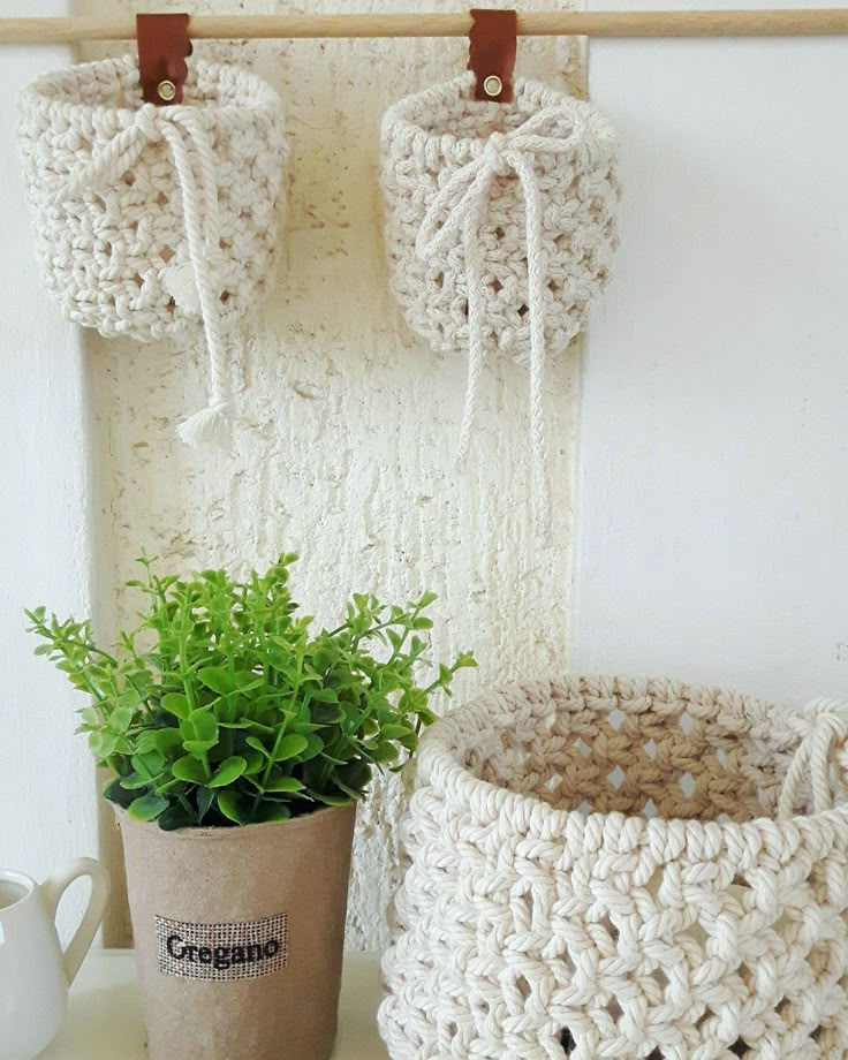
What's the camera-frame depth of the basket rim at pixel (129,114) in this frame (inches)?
Approximately 29.3 in.
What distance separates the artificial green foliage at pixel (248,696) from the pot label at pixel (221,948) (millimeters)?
roughly 109 mm
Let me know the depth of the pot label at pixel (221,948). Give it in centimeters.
73.6 cm or so.
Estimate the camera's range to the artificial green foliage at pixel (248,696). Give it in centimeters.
About 74.4 cm from the camera.
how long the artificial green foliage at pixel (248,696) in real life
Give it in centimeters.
I'd say 18.4 cm.
